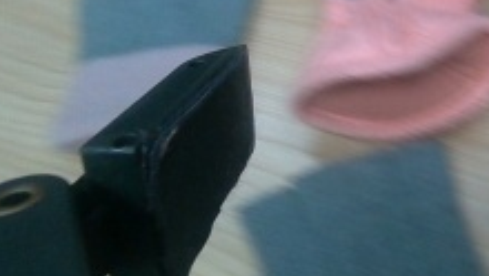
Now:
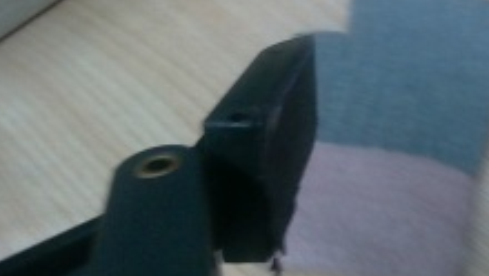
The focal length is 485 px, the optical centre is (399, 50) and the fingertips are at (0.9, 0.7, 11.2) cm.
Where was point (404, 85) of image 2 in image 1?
[176, 4]
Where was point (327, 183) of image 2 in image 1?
[114, 80]
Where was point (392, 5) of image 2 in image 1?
out of view
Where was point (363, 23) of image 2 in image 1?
out of view
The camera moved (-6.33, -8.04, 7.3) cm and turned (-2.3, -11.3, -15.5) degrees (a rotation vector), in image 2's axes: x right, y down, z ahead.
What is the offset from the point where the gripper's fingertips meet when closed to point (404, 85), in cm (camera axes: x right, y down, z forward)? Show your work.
Match in image 1: (176, 4)
Lens distortion: small
With the camera's turn undone = (176, 4) rotated by (2.3, 11.3, 15.5) degrees = (303, -54)
Disparity in y = -54 − 85 = -139 px
Pixels from centre = -54 − 50 = -104 px
Depth = (focal length × move down − pixels from centre × move ahead) / disparity = (485 × (-8.04) − (-104) × 7.3) / (-139) = (-3899.4 − (-759.2)) / (-139) = -3140.2 / (-139) = 22.6 cm
Right of the camera = (x − centre x) × depth / focal length = (404 − 399) × 22.6 / 485 = 0.2 cm
Down from the camera = (y − centre y) × depth / focal length = (85 − 50) × 22.6 / 485 = 1.6 cm
Offset = (right, down, depth) − fingertips = (0.2, 1.6, 22.6) − (0.9, 0.7, 11.2) = (-0.7, 0.9, 11.4) cm
Between the fingers? no
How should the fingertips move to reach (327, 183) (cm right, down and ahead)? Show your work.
Match in image 1: (114, 80)
Lens distortion: small
With the camera's turn undone = (114, 80) rotated by (2.3, 11.3, 15.5) degrees = (234, 1)
Disparity in y = 1 − 183 = -182 px
Pixels from centre = 1 − 50 = -49 px
Depth = (focal length × move down − pixels from centre × move ahead) / disparity = (485 × (-8.04) − (-49) × 7.3) / (-182) = (-3899.4 − (-357.7)) / (-182) = -3541.7 / (-182) = 19.5 cm
Right of the camera = (x − centre x) × depth / focal length = (327 − 399) × 19.5 / 485 = -2.9 cm
Down from the camera = (y − centre y) × depth / focal length = (183 − 50) × 19.5 / 485 = 5.3 cm
Offset = (right, down, depth) − fingertips = (-2.9, 5.3, 19.5) − (0.9, 0.7, 11.2) = (-3.8, 4.6, 8.3) cm
Between the fingers? no
